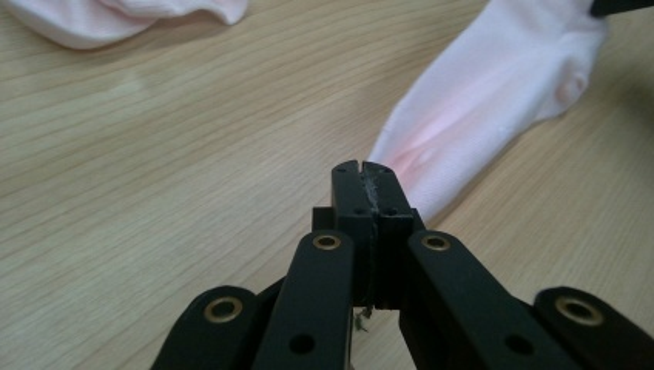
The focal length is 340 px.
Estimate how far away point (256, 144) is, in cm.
14.0
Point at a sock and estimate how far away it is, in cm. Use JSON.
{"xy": [505, 79], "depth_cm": 17.2}
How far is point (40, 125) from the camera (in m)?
0.12
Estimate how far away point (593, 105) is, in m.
0.22
